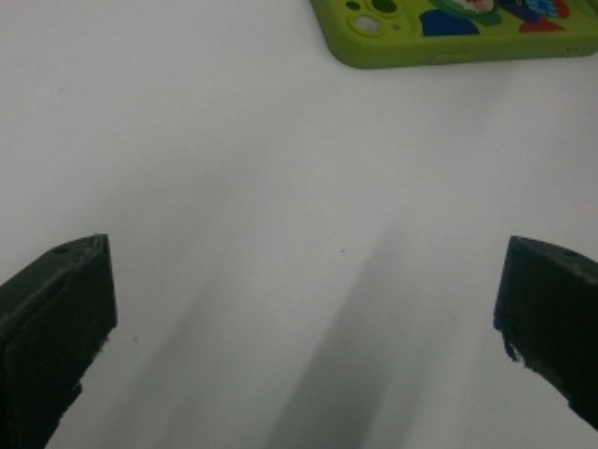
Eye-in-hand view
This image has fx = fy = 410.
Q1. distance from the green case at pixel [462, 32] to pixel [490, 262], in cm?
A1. 11.0 centimeters.

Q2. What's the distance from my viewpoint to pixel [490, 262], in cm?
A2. 14.9 centimeters.

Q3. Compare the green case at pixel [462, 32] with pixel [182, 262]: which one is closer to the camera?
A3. Pixel [182, 262].

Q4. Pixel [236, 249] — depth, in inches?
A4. 5.2 inches.

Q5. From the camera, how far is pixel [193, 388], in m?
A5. 0.111 meters.

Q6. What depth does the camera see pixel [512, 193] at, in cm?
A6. 16.6 centimeters.

